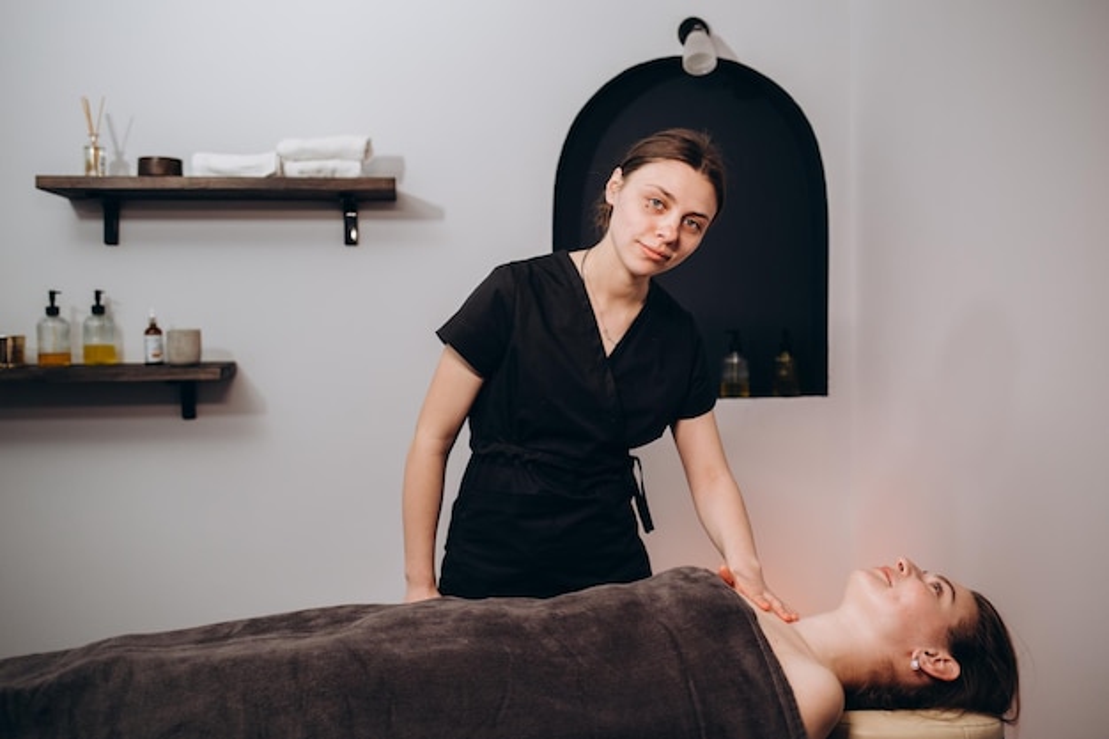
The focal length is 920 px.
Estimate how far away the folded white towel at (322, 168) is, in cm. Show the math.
Edge pixels: (281, 168), (362, 168)
True size ≈ 20.1 cm
Apparent size = 362 - 281 = 81 px
Distance = focal length · true size / apparent size = 920 · 20.1 / 81 = 228.3 cm
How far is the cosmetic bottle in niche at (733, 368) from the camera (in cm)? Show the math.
Edge pixels: (735, 330), (735, 398)
True size ≈ 18.8 cm
Apparent size = 398 - 330 = 68 px
Distance = focal length · true size / apparent size = 920 · 18.8 / 68 = 254.4 cm
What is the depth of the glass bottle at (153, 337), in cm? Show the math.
Edge pixels: (153, 311), (153, 364)
True size ≈ 13.2 cm
Apparent size = 364 - 311 = 53 px
Distance = focal length · true size / apparent size = 920 · 13.2 / 53 = 229.1 cm
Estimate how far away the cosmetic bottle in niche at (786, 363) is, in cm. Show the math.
Edge pixels: (786, 329), (786, 397)
True size ≈ 19.0 cm
Apparent size = 397 - 329 = 68 px
Distance = focal length · true size / apparent size = 920 · 19.0 / 68 = 257.1 cm
